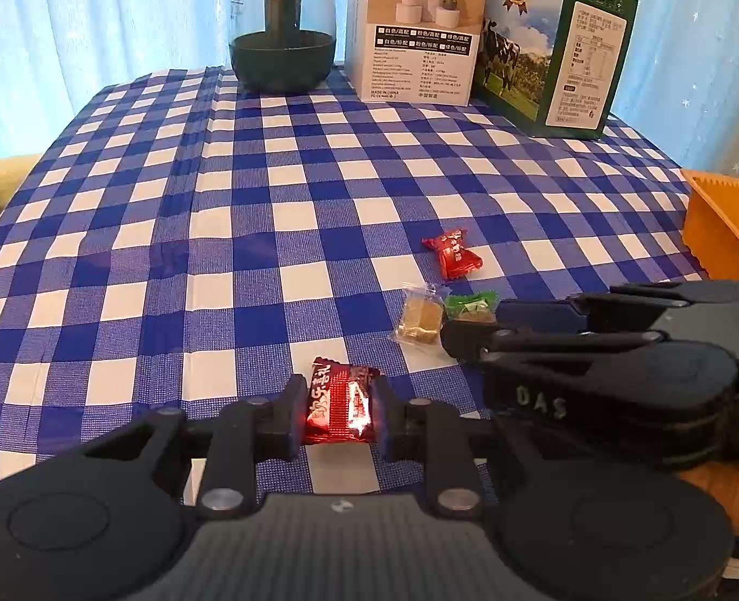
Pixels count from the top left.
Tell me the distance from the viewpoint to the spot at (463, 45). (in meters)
~0.372 meters
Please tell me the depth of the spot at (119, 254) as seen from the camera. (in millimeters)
~222 millimeters
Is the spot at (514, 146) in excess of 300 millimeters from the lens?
Yes
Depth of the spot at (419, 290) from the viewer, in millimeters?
~232 millimeters
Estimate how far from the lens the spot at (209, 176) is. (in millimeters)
~282 millimeters
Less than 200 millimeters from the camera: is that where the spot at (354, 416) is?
Yes
